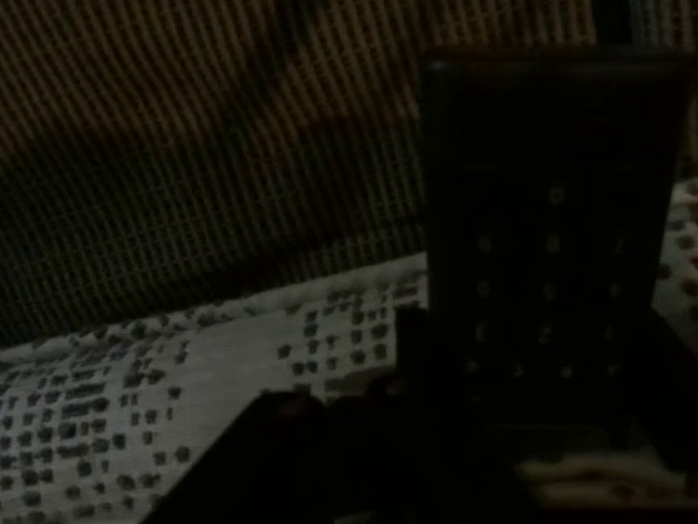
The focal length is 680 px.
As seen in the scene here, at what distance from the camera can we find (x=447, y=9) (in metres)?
0.222

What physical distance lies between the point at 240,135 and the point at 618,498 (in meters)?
0.176

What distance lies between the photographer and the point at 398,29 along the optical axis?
22.8 centimetres

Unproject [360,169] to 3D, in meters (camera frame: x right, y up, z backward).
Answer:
(0.004, 0.034, -0.252)

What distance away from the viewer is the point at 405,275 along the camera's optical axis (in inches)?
9.00

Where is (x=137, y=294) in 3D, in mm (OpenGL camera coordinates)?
(-87, -13, -290)

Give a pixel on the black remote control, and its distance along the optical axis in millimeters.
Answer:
(554, 144), 129 millimeters

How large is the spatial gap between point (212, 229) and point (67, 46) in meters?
0.081

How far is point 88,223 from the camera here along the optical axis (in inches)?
11.22

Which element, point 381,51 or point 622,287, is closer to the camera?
point 622,287

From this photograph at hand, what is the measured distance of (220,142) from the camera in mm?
259

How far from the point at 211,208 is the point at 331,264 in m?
0.051

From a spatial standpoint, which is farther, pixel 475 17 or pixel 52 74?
pixel 52 74

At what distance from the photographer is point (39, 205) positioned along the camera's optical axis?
287 millimetres

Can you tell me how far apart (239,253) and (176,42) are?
0.263 ft

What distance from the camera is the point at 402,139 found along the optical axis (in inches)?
9.63

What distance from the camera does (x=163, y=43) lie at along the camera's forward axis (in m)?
0.245
